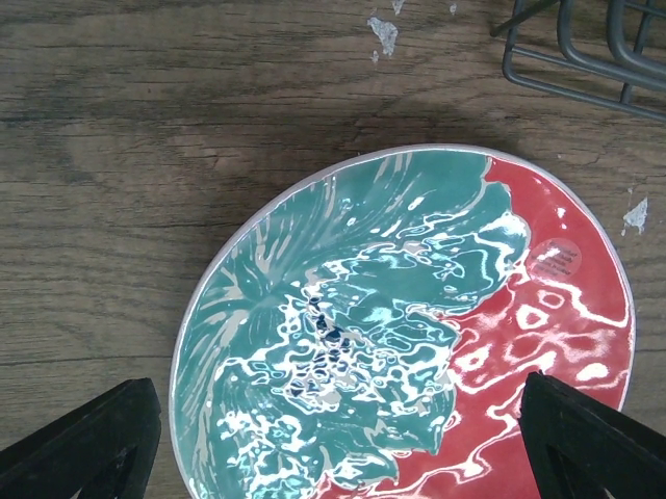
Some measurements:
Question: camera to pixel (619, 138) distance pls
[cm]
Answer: About 20.3 centimeters.

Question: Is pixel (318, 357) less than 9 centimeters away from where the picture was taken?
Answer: No.

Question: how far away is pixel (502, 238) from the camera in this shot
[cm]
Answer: Somewhere near 18.2 centimeters.

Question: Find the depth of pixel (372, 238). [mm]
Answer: About 173 millimeters from the camera.

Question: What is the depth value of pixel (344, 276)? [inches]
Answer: The camera is 6.9 inches from pixel (344, 276).

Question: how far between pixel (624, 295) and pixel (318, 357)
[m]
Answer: I get 0.143 meters.

